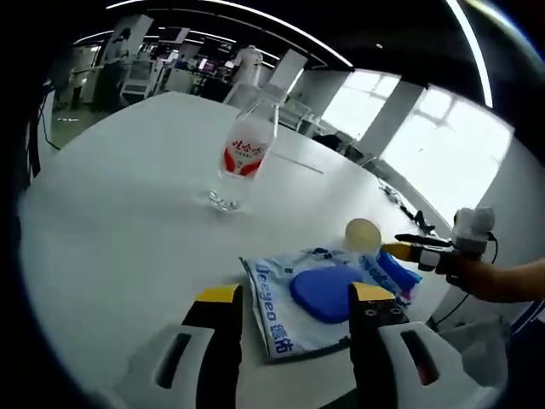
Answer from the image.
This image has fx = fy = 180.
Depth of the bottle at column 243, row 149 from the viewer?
Approximately 189 mm.
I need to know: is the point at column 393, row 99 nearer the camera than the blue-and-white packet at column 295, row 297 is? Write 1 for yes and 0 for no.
0
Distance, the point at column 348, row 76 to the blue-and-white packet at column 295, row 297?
Straight line: 4981 mm.
